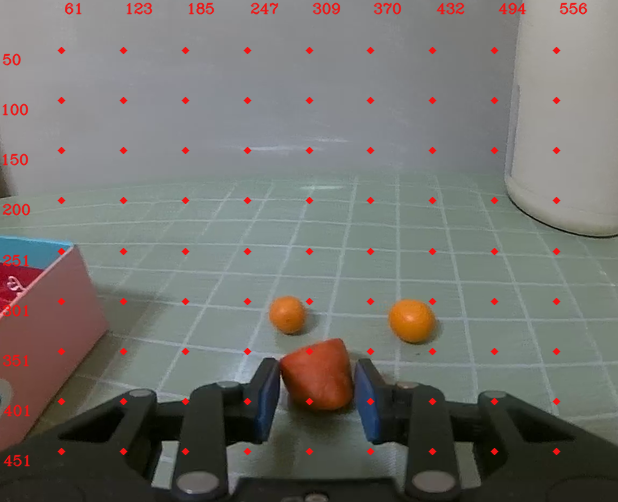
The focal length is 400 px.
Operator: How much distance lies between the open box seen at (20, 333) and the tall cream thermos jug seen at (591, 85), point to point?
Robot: 35.8 cm
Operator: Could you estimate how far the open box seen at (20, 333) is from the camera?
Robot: 14.6 cm, roughly.
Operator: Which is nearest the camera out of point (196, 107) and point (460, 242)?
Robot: Point (460, 242).
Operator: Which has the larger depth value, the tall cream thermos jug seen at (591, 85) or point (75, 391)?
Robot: It would be the tall cream thermos jug seen at (591, 85).
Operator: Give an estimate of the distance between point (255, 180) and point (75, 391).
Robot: My estimate is 26.8 cm.
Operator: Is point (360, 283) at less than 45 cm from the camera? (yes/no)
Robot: Yes
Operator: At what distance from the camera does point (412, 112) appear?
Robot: The depth is 37.1 cm.
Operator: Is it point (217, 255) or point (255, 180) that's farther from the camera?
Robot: That would be point (255, 180).
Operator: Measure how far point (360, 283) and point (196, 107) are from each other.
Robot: Somewhere around 30.0 cm.
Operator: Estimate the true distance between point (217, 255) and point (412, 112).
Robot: My estimate is 23.7 cm.
